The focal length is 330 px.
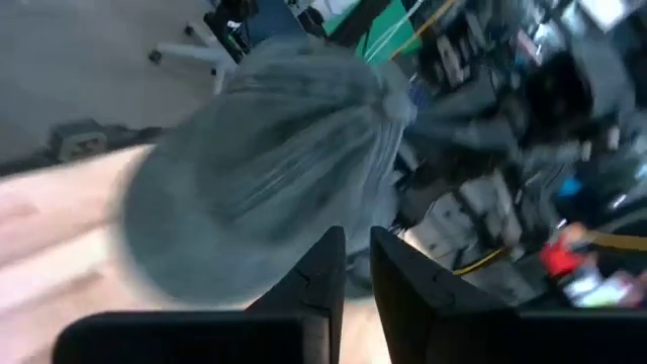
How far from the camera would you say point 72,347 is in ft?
0.12

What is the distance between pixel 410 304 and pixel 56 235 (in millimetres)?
443

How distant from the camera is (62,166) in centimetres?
40.6

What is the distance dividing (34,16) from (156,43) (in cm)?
52.9

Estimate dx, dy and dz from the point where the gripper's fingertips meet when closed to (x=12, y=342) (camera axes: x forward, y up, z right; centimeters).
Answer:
(19.3, -12.9, -30.5)

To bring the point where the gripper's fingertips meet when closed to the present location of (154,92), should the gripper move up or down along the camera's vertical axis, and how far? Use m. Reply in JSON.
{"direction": "up", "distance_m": 0.484}

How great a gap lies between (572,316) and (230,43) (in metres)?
0.87

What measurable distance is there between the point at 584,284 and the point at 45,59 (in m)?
3.06

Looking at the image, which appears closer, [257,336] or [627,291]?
[257,336]

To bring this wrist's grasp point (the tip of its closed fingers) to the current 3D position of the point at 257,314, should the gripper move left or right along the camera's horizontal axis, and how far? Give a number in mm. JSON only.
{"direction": "left", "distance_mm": 18}

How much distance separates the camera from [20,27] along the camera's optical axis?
1368mm

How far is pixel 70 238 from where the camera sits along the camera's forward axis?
37.3cm

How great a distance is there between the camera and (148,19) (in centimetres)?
192.4

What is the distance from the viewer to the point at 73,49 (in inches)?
58.36

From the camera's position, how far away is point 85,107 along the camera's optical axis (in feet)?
4.49

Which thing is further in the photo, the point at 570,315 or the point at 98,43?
the point at 98,43

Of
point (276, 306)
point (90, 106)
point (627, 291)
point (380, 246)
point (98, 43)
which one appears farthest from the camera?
point (627, 291)

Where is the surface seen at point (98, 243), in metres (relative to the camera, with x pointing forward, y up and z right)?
(0.390, -0.072, -0.279)

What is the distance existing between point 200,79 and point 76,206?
1.76 meters

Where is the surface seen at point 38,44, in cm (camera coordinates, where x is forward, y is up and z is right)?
(137.9, 58.7, -123.8)

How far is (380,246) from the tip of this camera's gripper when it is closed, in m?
0.02

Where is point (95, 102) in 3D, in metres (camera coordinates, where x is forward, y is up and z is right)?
(1.413, 0.351, -1.022)

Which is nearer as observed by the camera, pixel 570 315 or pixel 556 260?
pixel 570 315

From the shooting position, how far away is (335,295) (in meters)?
0.07

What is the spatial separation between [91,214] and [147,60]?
65.77 inches

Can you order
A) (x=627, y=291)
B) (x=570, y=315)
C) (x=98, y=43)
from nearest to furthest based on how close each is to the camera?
(x=570, y=315) < (x=98, y=43) < (x=627, y=291)

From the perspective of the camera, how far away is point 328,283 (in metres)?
0.07
